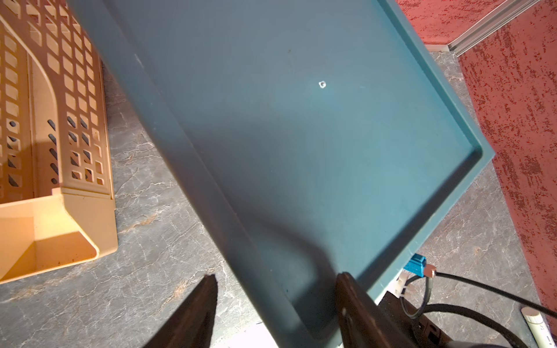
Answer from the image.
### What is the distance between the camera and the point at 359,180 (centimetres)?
Roughly 11.4 centimetres

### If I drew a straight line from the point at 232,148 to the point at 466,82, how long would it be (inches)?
Roughly 30.1 inches

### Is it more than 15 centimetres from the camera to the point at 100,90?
Yes

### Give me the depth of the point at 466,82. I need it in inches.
Roughly 22.0 inches

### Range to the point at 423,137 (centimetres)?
Roughly 13.3 centimetres

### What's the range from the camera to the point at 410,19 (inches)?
Roughly 17.1 inches

